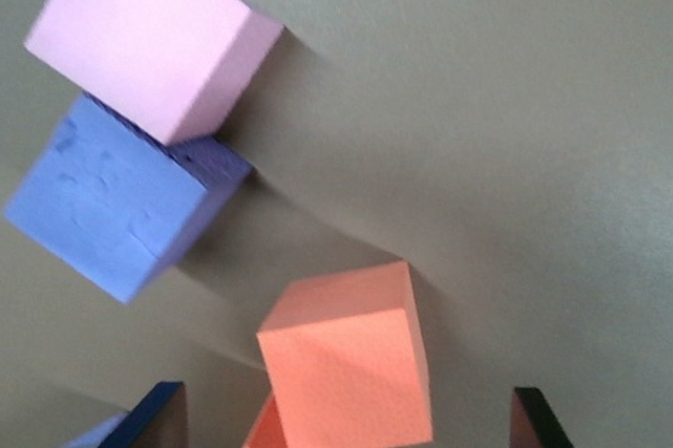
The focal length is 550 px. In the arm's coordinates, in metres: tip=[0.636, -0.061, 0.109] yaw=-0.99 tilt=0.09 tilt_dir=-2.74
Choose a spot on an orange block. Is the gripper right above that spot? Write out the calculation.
Orange block: pixel (340, 336)
Spot straight below the gripper: (360, 340)
Offset right in the image ≈ -0.007 m
Offset up in the image ≈ 0.002 m
Image right, in the arm's axes = (cos(yaw), sin(yaw)) = (cos(-0.99), sin(-0.99)) = (0.549, -0.836)
Image up, in the arm's axes = (-sin(yaw), cos(yaw)) = (0.836, 0.549)
Move = offset right × image right + offset up × image up = -0.007 × (0.549, -0.836) + 0.002 × (0.836, 0.549) = (-0.002, 0.007) m
Target = tip + move = (0.636, -0.061) + (-0.002, 0.007) = (0.634, -0.054) m
Length of the move = √((-0.002)² + 0.007²) = 0.007 m
Lined up (within 0.02 m)? 0.007 < 0.02, so yes
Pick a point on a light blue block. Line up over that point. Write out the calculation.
Light blue block: pixel (118, 204)
Spot straight below the gripper: (360, 340)
Offset right in the image ≈ -0.092 m
Offset up in the image ≈ 0.055 m
Image right, in the arm's axes = (cos(yaw), sin(yaw)) = (cos(-0.99), sin(-0.99)) = (0.549, -0.836)
Image up, in the arm's axes = (-sin(yaw), cos(yaw)) = (0.836, 0.549)
Move = offset right × image right + offset up × image up = -0.092 × (0.549, -0.836) + 0.055 × (0.836, 0.549) = (-0.005, 0.107) m
Target = tip + move = (0.636, -0.061) + (-0.005, 0.107) = (0.631, 0.046) m
Length of the move = √((-0.005)² + 0.107²) = 0.107 m
Lined up before the move (within 0.02 m)? 0.107 ≥ 0.02, so no
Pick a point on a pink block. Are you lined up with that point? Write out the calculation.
Pink block: pixel (144, 30)
Spot straight below the gripper: (360, 340)
Offset right in the image ≈ -0.075 m
Offset up in the image ≈ 0.120 m
Image right, in the arm's axes = (cos(yaw), sin(yaw)) = (cos(-0.99), sin(-0.99)) = (0.549, -0.836)
Image up, in the arm's axes = (-sin(yaw), cos(yaw)) = (0.836, 0.549)
Move = offset right × image right + offset up × image up = -0.075 × (0.549, -0.836) + 0.120 × (0.836, 0.549) = (0.059, 0.129) m
Target = tip + move = (0.636, -0.061) + (0.059, 0.129) = (0.695, 0.068) m
Length of the move = √(0.059² + 0.129²) = 0.142 m
Lined up (within 0.02 m)? 0.142 ≥ 0.02, so no
